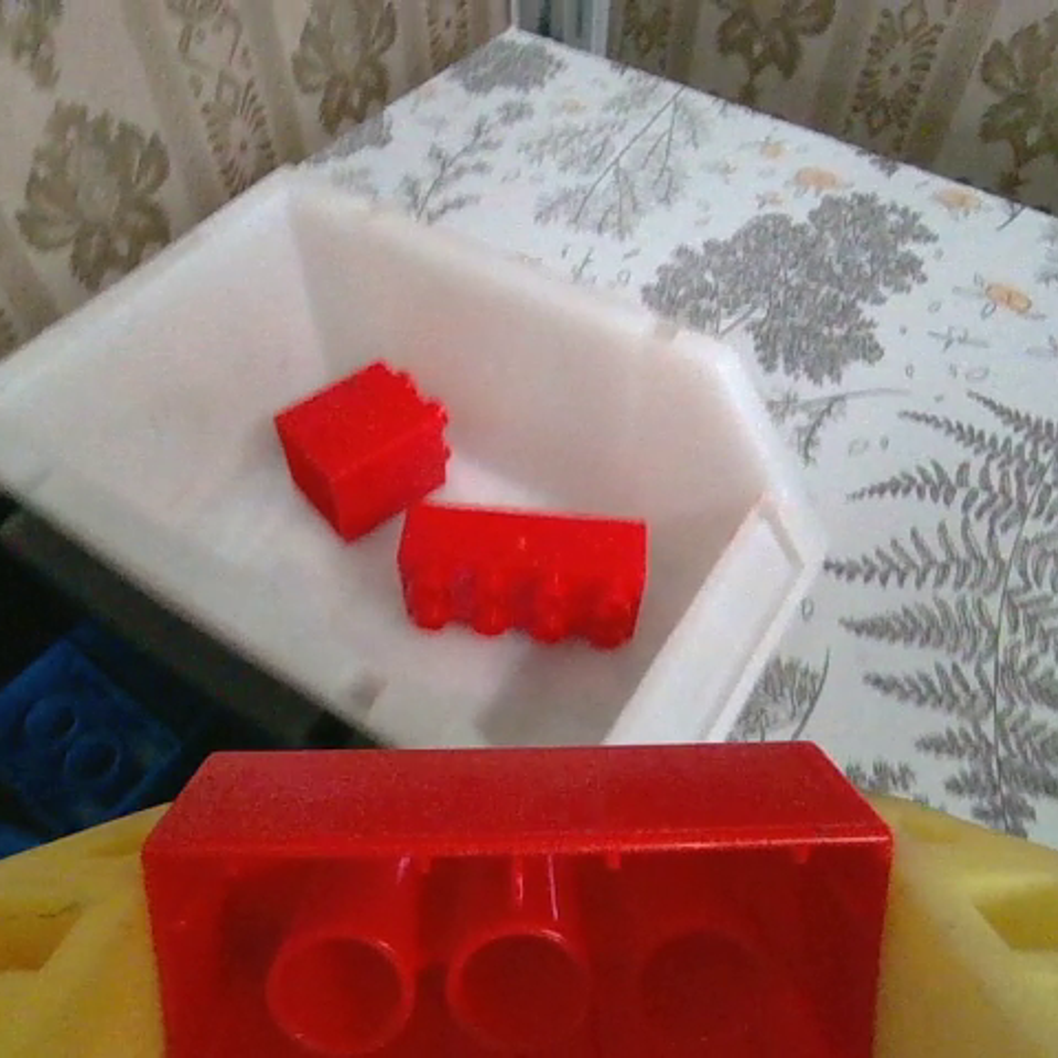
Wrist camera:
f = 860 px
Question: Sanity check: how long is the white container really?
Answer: I'd put the white container at 7.3 inches.

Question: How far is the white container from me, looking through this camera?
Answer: Somewhere near 8.8 inches.

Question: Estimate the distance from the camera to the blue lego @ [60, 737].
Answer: The blue lego @ [60, 737] sits about 8.0 inches away.

